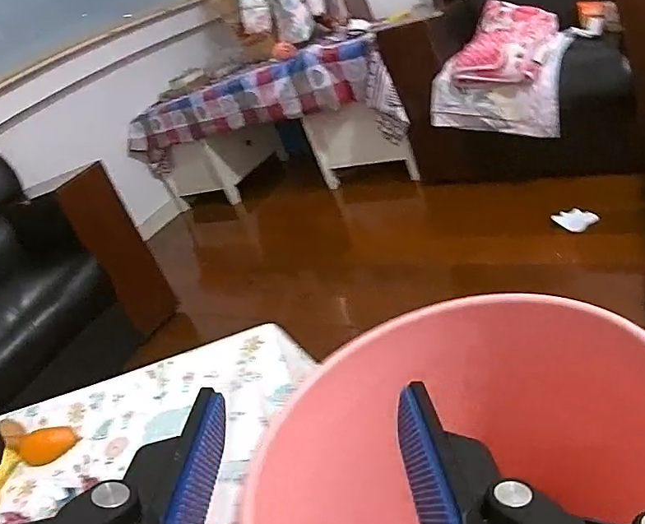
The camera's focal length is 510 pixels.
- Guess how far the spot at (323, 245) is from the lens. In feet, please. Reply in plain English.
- The spot at (323, 245) is at a depth of 5.2 feet.
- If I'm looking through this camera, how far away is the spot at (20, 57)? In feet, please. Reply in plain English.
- The depth at the spot at (20, 57) is 5.5 feet.
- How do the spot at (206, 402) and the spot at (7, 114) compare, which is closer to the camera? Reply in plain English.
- Out of the spot at (206, 402) and the spot at (7, 114), closest to the camera is the spot at (206, 402).
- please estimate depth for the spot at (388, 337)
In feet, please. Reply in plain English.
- The image puts the spot at (388, 337) at a depth of 1.0 feet.
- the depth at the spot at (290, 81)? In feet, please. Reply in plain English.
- The spot at (290, 81) is at a depth of 5.4 feet.
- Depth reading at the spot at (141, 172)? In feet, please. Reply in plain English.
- The image puts the spot at (141, 172) at a depth of 7.3 feet.
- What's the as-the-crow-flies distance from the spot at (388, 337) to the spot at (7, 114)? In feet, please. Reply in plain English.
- Measured point to point, the spot at (388, 337) and the spot at (7, 114) are 6.4 feet apart.
